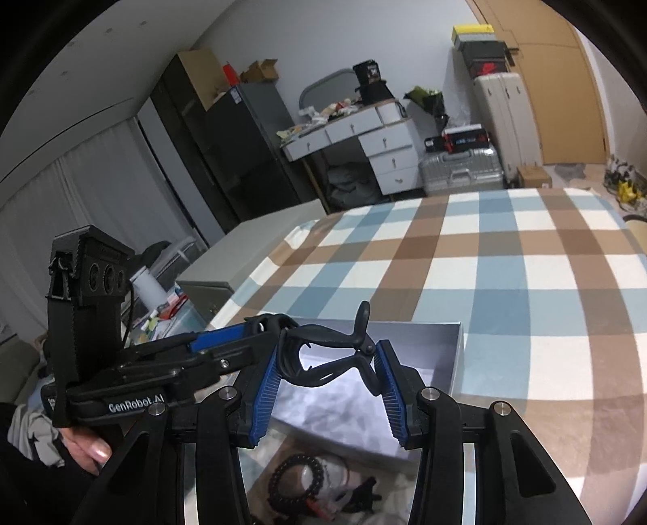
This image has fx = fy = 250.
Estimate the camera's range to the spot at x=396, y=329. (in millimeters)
I'd estimate 181mm.

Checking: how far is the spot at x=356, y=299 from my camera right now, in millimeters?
That's 324mm.

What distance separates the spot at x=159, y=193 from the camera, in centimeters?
Roughly 260.5cm from the viewpoint.

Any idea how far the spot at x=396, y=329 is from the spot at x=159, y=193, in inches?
approx 140.8in

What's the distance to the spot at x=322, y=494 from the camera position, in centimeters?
It's roughly 13.9cm from the lens.

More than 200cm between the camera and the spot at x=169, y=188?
Yes

